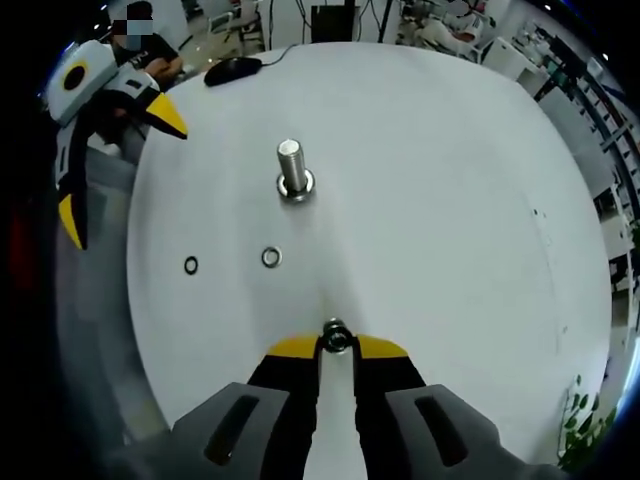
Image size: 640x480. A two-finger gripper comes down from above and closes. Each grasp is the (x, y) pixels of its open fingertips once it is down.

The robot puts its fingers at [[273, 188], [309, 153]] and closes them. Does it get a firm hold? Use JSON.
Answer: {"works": true}

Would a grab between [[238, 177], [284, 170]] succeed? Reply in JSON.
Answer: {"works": false, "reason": "finger_hits_object"}

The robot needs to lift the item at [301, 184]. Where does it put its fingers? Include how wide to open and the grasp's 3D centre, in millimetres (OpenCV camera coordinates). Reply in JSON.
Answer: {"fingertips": [[269, 177], [317, 166]], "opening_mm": 41, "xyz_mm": [-28, -60, 167]}

